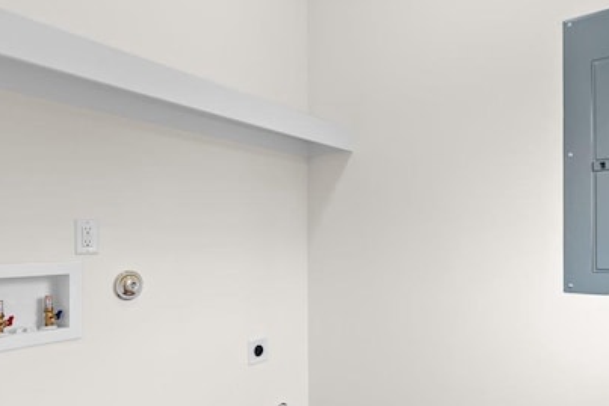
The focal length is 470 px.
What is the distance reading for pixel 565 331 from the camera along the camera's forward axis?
61.9 inches

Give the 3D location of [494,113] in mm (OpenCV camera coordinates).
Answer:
(736, -341, 1786)

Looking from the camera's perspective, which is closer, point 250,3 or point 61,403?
point 61,403

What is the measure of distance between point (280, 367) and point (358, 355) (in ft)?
1.24

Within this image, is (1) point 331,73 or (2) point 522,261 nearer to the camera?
(2) point 522,261

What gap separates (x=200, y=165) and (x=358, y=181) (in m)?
0.72

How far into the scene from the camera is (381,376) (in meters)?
2.05

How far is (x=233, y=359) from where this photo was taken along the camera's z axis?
77.8 inches

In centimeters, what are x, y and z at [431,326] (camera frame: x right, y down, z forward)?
(54, 52, 191)

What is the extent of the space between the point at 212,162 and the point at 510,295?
1280mm

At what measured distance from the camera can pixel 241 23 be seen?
2.12 meters

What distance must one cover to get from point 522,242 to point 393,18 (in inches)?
44.6

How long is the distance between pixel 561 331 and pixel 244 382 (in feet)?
4.25

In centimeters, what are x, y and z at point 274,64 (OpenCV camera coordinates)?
(-14, -64, 226)

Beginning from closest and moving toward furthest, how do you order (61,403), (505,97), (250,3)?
(61,403), (505,97), (250,3)

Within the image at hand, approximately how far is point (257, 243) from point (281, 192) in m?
0.29

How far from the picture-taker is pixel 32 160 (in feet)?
4.75

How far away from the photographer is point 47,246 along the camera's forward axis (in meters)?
1.46

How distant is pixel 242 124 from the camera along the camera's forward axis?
1.84 m

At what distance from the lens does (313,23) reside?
242 cm

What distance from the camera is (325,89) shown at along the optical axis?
2340 millimetres

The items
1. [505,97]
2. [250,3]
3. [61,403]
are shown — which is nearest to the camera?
[61,403]

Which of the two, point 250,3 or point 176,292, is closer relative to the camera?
point 176,292
